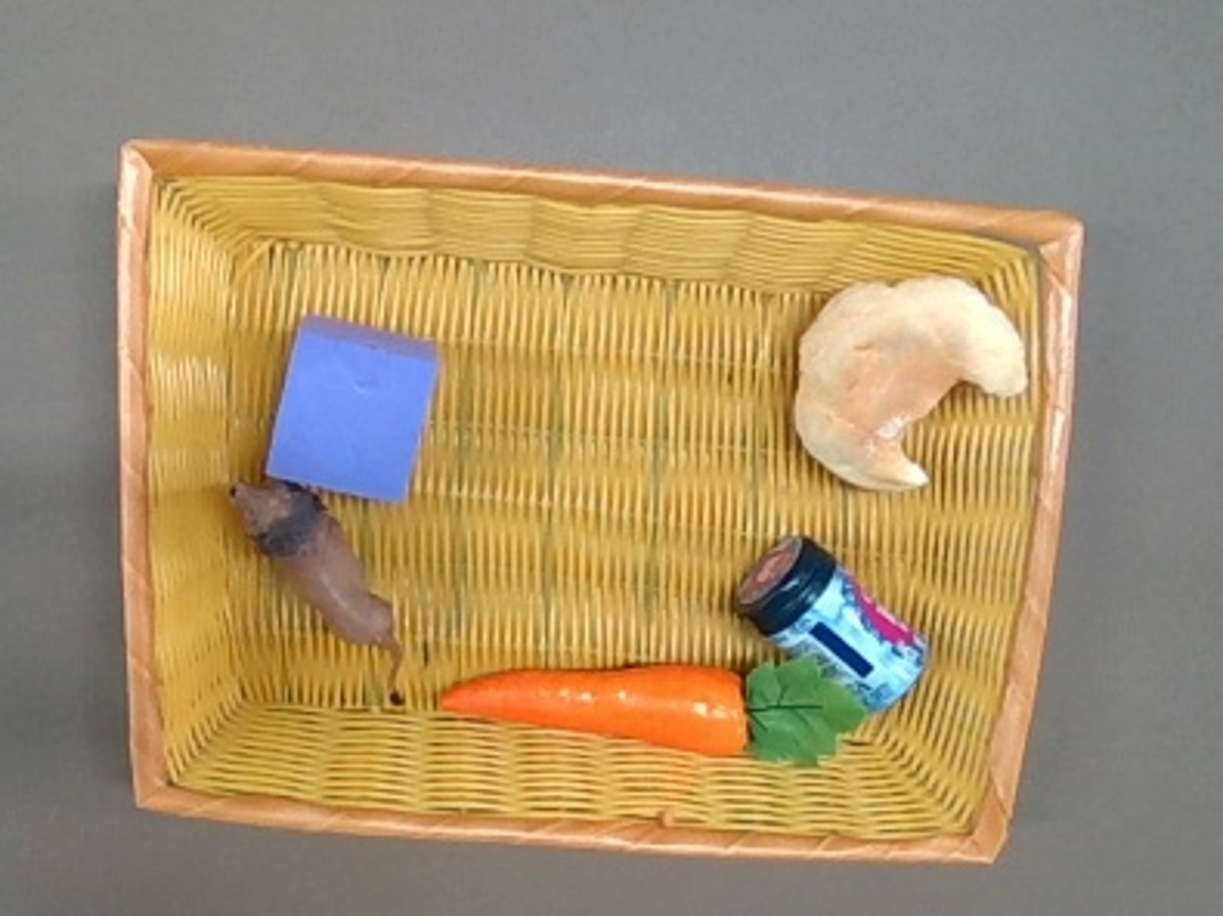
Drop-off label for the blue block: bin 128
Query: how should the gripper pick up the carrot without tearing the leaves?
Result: Grip it across the orange body and keep the jaws clear of the leaves.
Query: Estimate how far from the lens the yellow basket @ (147,484) is.
Result: 49.3 centimeters.
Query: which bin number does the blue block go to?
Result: The blue block goes to bin 128.
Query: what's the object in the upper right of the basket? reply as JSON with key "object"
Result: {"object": "croissant"}
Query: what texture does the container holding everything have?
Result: woven wicker
Query: Does the yellow basket @ (147,484) stretch wider than 50 centimeters? Return a boolean.
Result: False
